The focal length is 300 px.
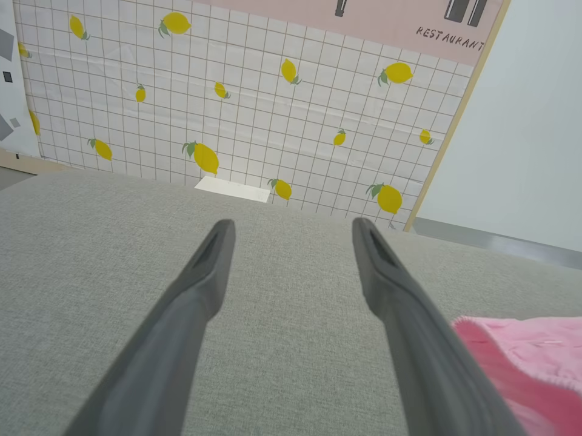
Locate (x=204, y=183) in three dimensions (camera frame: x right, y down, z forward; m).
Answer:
(-0.267, -0.108, 0.894)

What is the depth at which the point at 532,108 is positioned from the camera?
0.893 m

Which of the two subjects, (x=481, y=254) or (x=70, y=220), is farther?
(x=481, y=254)

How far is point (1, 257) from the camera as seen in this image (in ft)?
0.806

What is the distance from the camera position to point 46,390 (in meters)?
0.168

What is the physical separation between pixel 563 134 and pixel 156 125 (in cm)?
128.3

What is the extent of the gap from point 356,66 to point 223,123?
0.395 meters

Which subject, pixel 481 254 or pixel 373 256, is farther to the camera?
pixel 481 254

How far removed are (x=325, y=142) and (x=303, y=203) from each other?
20.7 cm

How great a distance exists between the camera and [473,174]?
101.6 cm

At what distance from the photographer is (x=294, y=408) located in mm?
191

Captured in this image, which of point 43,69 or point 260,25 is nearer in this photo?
point 260,25

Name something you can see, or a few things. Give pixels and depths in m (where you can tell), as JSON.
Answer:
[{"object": "lemon-patterned tiled wall", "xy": [258, 103], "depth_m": 0.805}, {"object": "shorts", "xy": [561, 375]}]

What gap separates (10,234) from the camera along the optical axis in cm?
27.2

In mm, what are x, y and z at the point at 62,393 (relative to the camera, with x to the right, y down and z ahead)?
(-137, 106, 169)

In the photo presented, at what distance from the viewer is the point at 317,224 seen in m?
0.403

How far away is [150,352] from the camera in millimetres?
60

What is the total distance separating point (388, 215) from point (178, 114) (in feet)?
2.341
